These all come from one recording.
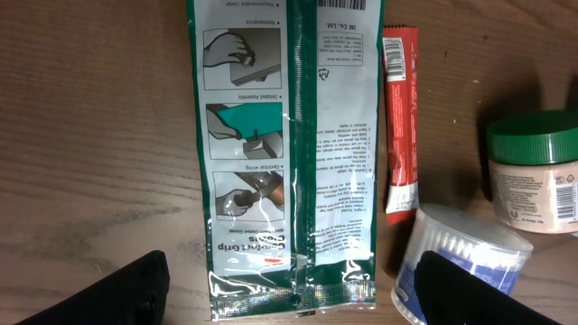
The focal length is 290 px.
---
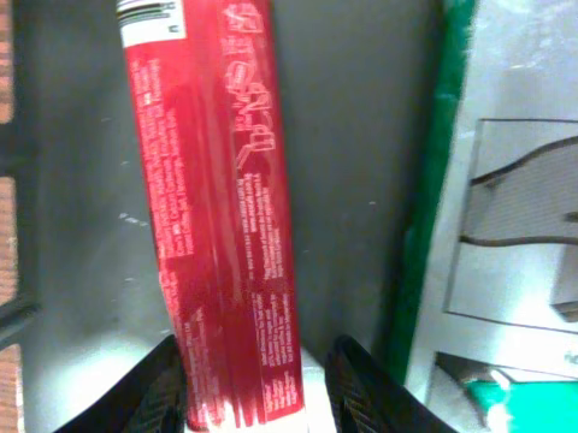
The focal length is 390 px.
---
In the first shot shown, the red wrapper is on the right.
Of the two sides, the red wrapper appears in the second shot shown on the left.
